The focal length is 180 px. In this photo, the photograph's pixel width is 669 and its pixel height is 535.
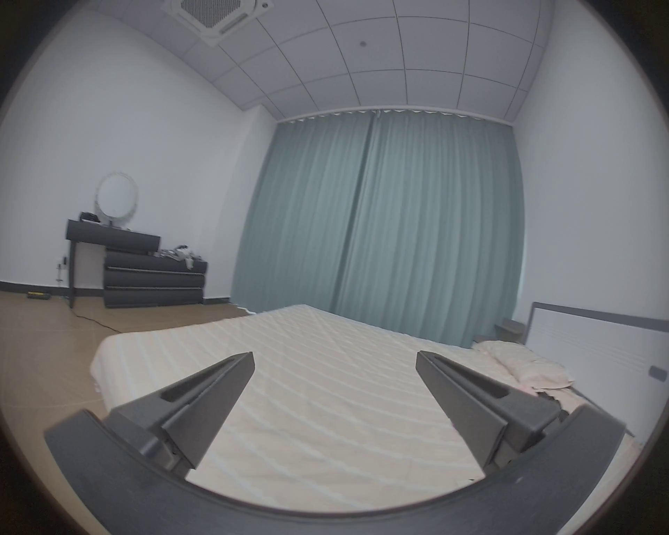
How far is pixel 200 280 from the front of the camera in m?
1.929

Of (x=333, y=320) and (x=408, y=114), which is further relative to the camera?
(x=408, y=114)

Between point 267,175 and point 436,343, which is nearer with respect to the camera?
point 436,343

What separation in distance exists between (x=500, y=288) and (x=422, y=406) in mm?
1548

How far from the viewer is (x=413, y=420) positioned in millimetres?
414

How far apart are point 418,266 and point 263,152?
2609 millimetres

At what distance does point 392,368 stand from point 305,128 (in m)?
2.926

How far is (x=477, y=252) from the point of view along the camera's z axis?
1385mm

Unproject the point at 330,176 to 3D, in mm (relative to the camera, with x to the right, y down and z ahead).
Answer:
(-34, -1063, 1959)

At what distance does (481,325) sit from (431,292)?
63.1 centimetres

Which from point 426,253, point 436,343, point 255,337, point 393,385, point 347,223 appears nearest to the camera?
point 393,385

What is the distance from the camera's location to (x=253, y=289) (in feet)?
7.199

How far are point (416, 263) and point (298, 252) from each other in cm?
124.1

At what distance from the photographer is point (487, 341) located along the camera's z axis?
105.3 cm

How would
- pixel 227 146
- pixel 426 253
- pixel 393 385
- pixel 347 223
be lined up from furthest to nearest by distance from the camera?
1. pixel 227 146
2. pixel 347 223
3. pixel 426 253
4. pixel 393 385

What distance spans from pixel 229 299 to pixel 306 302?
1261 mm

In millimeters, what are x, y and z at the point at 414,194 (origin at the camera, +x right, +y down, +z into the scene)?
(802, -729, 1625)

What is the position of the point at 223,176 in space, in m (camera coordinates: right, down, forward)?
(-1.474, -1.228, 2.030)

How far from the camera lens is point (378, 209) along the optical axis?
1.741 meters

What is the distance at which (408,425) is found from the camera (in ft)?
1.288

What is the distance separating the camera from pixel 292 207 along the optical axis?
2.094 metres

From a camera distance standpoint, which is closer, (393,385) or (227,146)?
(393,385)

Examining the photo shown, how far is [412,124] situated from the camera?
1675 mm
